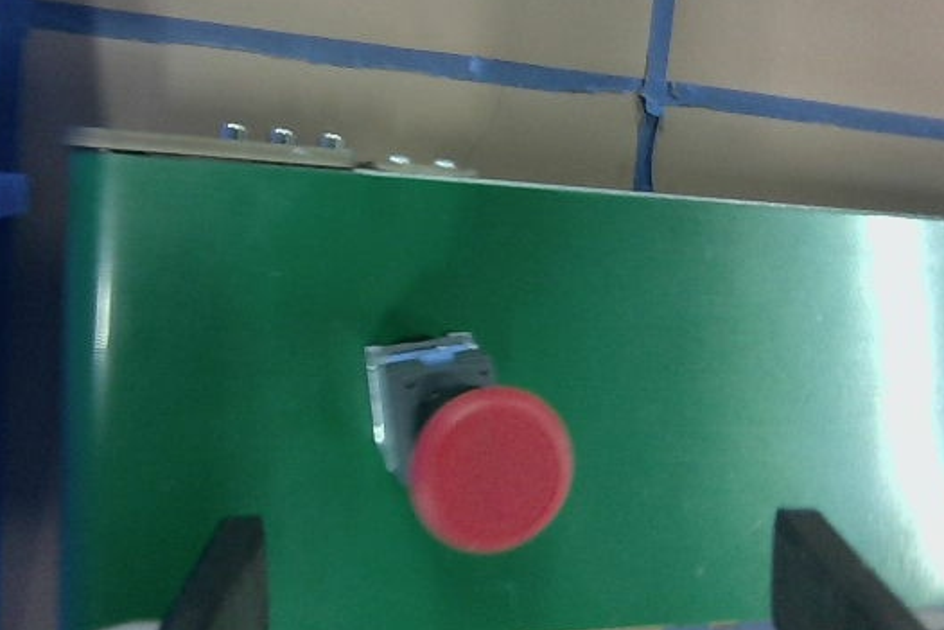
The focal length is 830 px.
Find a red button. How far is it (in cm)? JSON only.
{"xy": [492, 462], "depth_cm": 20.9}
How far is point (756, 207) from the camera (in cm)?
28.6
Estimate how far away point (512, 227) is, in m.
0.26
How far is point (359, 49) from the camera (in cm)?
31.9
